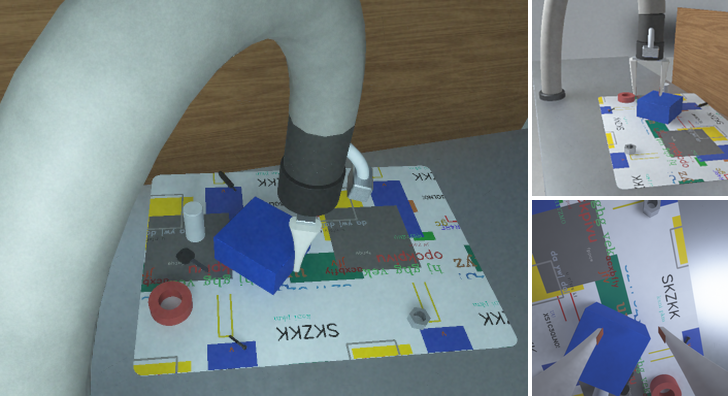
The z-distance from the camera to the key seen at (x=626, y=386) is 0.225 m.
Comparing the nut seen at (x=650, y=210) with the bolt seen at (x=687, y=339), the nearer to the camera is the nut.
Checking the box seen at (x=611, y=347) against the surface at (x=567, y=227), the farther from the camera turns out to be the surface at (x=567, y=227).
